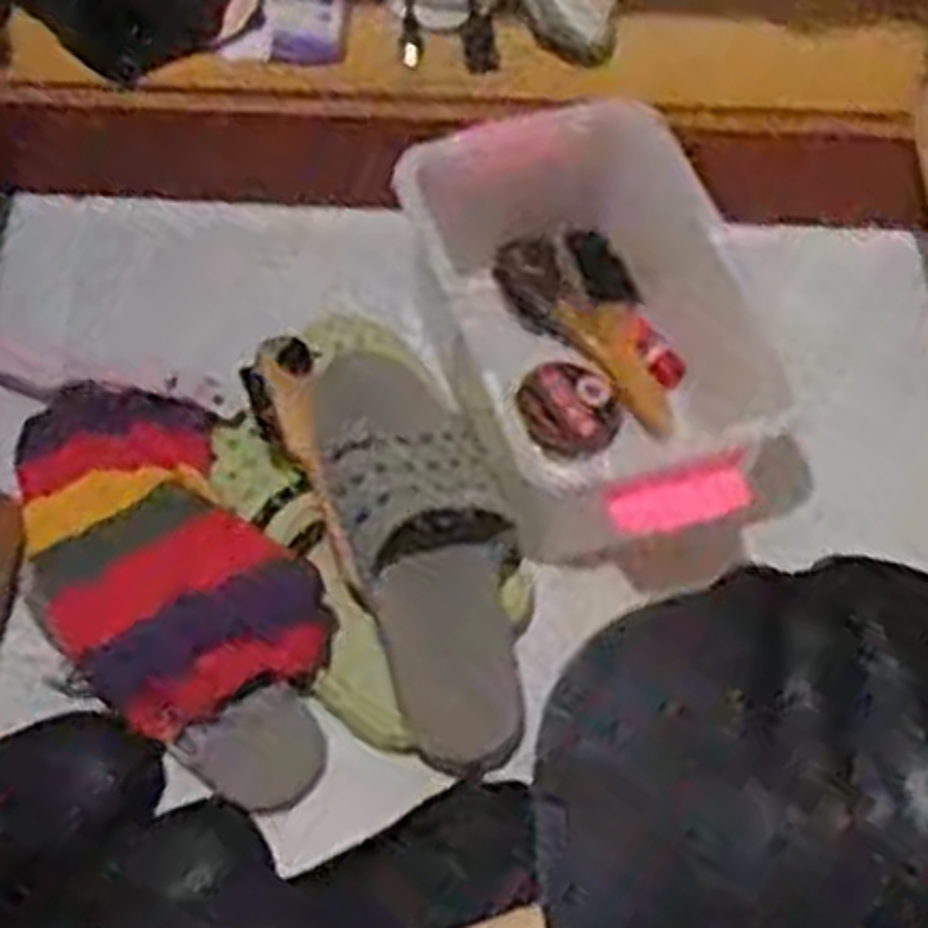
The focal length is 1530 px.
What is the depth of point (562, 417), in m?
1.046
